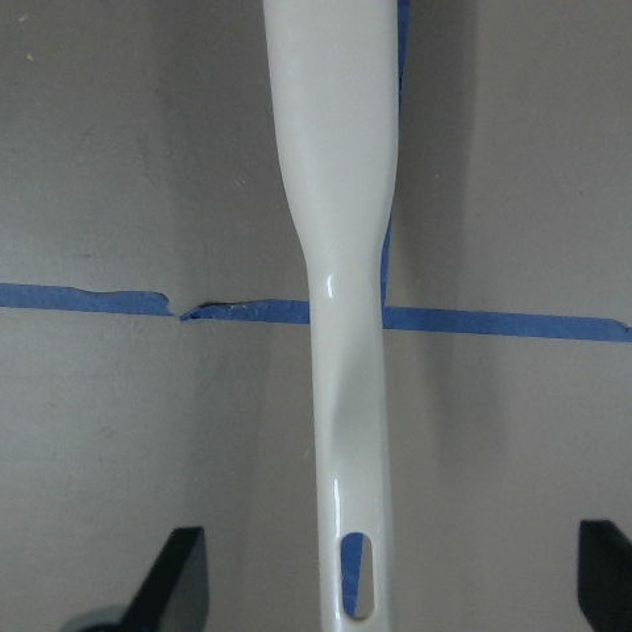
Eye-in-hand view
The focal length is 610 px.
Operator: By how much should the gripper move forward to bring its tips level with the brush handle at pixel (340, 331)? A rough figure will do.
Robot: Still 3 cm.
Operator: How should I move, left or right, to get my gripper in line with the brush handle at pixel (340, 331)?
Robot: Left, I think.
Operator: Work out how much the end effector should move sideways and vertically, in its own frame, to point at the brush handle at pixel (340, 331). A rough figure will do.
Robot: Go 1 cm left and 5 cm up.
